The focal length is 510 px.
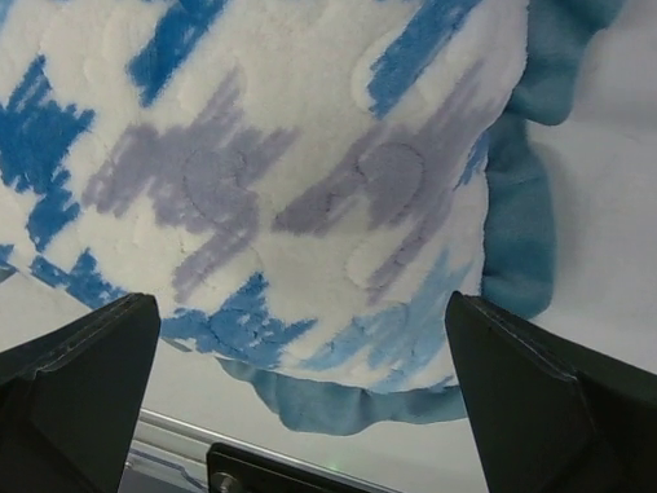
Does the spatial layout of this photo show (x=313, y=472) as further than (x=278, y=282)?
Yes

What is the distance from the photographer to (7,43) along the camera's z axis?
16.8 cm

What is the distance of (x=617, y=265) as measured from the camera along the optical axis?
0.238 meters

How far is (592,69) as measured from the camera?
0.198 m

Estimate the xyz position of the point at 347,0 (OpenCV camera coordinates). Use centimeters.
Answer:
(0.5, -6.5, 13.3)

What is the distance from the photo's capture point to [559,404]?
0.290ft

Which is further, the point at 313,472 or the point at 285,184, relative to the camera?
the point at 313,472

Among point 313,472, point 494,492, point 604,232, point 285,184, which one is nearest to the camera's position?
point 494,492

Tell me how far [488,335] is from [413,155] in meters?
0.065

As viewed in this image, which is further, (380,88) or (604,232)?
(604,232)

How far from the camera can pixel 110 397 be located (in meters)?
0.114

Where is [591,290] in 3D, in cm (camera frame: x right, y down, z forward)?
(12.5, 2.1, 24.8)

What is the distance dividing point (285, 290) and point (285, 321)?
0.049ft

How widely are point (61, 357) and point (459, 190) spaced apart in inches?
5.48

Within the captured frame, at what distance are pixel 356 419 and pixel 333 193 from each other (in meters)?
0.143

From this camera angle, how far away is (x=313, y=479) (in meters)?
0.383

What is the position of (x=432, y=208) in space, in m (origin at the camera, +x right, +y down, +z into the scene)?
(0.036, -0.013, 0.177)

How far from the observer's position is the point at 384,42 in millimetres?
139

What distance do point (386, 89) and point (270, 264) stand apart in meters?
0.075

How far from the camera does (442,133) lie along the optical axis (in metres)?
0.159

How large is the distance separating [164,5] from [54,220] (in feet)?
0.345

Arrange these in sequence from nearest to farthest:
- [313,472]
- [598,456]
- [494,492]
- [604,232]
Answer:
[598,456] → [494,492] → [604,232] → [313,472]

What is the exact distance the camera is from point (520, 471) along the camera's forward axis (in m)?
0.105
